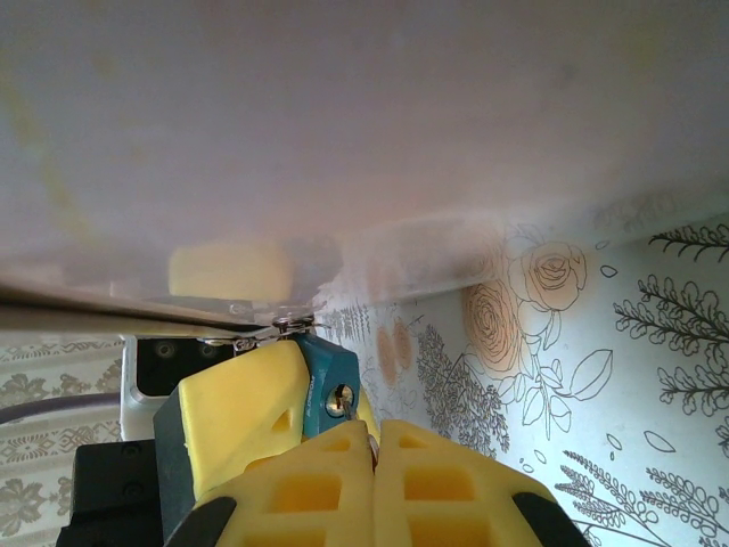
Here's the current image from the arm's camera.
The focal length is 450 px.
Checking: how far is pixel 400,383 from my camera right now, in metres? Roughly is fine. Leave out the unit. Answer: 0.27
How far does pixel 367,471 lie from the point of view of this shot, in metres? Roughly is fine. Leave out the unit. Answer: 0.07
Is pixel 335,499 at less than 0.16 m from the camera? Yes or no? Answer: Yes
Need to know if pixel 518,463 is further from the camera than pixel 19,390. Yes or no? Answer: No
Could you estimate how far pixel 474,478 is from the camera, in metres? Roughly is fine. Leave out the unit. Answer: 0.07
